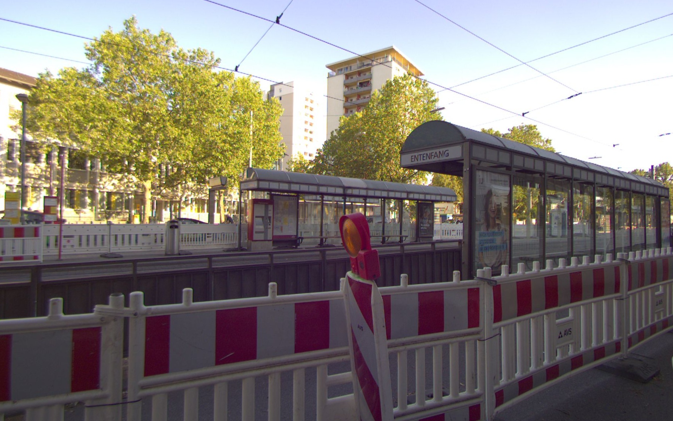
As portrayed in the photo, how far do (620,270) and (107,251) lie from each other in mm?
12874

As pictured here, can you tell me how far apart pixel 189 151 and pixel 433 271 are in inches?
1295

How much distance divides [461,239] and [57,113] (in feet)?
98.4

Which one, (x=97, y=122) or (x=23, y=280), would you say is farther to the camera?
(x=97, y=122)

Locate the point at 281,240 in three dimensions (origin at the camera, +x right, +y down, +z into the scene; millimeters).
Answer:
(-2324, 1237, 15714)

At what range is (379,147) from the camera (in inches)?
1679

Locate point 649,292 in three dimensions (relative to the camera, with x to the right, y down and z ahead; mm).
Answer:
(3597, 903, 4301)

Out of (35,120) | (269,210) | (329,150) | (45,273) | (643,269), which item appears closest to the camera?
(643,269)

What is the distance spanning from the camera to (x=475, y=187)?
6.55 meters

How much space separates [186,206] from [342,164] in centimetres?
2120

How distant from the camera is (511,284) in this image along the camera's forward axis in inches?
292

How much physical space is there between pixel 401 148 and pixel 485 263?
2.69 meters

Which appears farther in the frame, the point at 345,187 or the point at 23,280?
the point at 345,187

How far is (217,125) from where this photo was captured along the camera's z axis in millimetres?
34970

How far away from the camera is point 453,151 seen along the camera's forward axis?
259 inches

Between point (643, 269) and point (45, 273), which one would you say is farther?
point (45, 273)

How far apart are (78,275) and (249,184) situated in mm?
6081

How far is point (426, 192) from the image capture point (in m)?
19.0

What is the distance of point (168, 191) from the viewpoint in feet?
136

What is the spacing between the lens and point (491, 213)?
22.5 ft

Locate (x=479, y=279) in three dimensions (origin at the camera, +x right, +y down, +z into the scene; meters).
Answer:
(2.56, 1.17, 6.63)

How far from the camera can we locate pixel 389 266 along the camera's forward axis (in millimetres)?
5320

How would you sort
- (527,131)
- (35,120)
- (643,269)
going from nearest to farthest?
(643,269)
(35,120)
(527,131)
